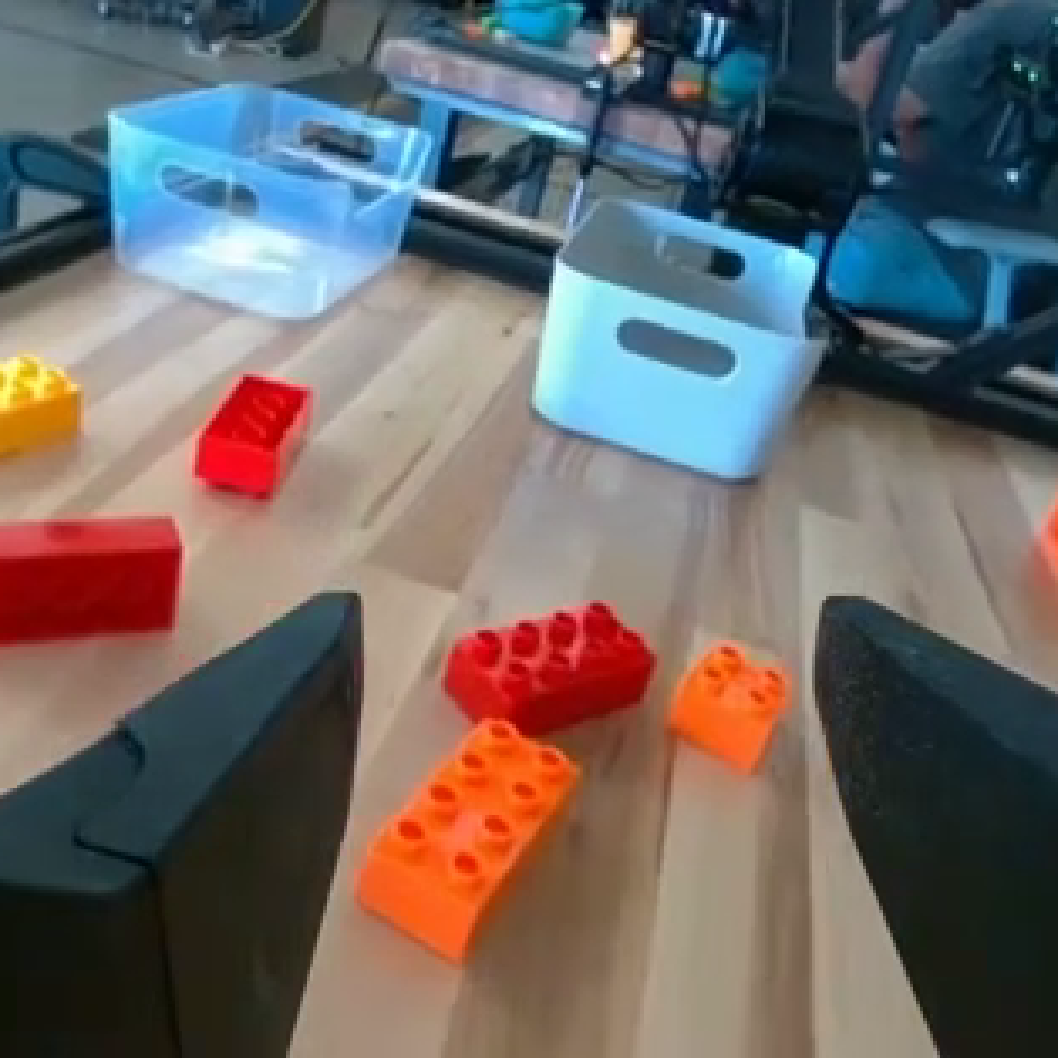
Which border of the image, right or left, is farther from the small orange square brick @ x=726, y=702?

left

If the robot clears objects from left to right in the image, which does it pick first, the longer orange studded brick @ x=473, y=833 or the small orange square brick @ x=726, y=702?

the longer orange studded brick

